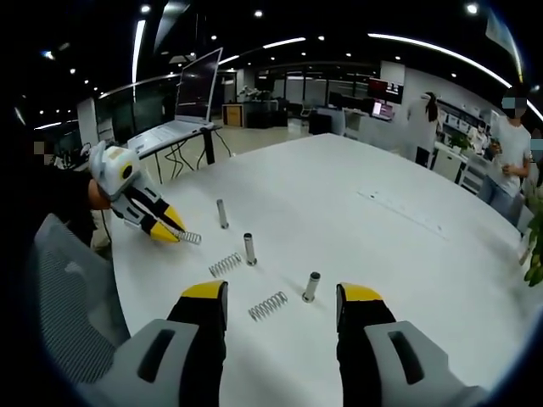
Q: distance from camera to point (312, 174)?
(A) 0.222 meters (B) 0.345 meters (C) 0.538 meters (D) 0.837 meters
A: C
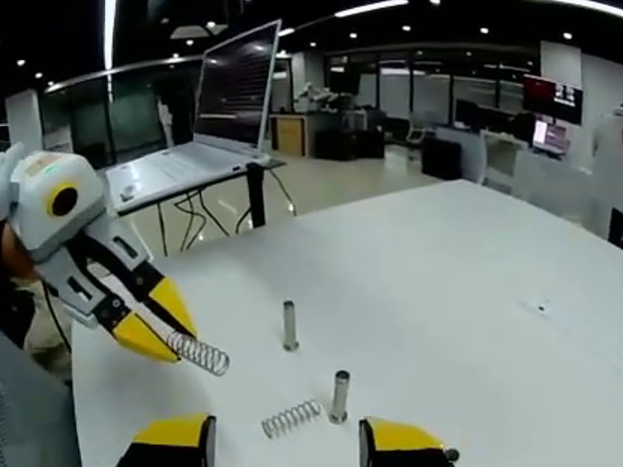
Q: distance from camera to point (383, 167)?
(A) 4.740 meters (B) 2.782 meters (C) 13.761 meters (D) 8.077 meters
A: A
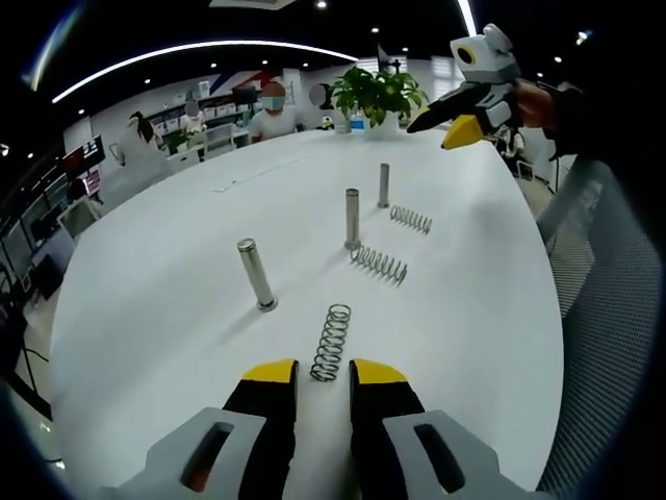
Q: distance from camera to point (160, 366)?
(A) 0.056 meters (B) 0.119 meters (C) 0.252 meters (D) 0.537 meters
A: B
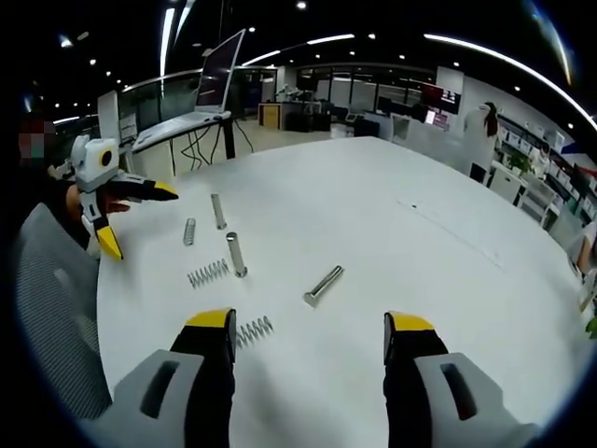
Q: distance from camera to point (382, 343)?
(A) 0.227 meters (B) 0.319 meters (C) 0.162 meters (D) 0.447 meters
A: C
